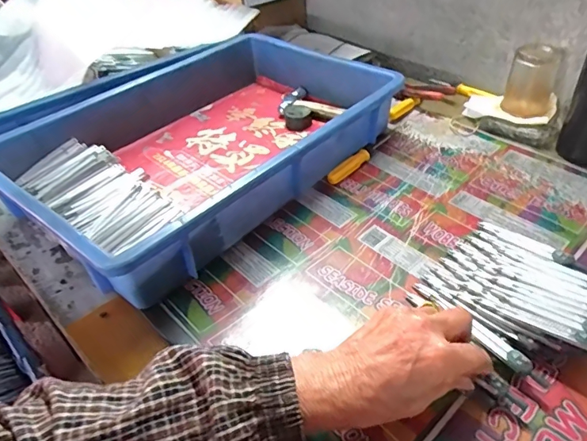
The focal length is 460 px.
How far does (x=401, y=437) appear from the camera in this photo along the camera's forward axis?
1.065 ft

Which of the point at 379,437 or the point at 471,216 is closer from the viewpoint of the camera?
the point at 379,437

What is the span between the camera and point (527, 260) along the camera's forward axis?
0.42 m

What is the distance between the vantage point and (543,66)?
0.57m

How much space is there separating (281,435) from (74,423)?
0.380ft

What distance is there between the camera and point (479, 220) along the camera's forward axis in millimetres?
487

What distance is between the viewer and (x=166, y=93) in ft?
2.17

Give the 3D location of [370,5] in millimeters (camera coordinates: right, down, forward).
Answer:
(131, -363, 780)

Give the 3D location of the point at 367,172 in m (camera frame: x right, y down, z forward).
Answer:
(0.092, -0.059, 0.566)

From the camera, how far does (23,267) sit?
1.617 ft

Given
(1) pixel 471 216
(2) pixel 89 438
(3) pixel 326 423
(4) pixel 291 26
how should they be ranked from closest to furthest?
(2) pixel 89 438 → (3) pixel 326 423 → (1) pixel 471 216 → (4) pixel 291 26

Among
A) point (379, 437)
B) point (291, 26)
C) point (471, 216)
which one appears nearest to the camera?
point (379, 437)

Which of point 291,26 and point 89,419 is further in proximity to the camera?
point 291,26

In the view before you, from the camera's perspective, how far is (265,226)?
0.50 m

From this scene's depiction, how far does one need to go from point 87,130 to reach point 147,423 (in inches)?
17.41

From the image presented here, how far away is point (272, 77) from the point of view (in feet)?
2.41

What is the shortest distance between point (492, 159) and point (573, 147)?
9.8cm

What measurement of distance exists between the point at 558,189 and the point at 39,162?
60.3 cm

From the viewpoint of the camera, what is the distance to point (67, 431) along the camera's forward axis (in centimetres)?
25.6

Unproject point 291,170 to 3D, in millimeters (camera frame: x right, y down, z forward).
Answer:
(-1, -51, 481)

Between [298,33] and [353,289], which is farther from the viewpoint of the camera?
[298,33]

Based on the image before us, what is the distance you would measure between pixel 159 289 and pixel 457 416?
269 mm

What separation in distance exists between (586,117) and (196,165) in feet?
1.56
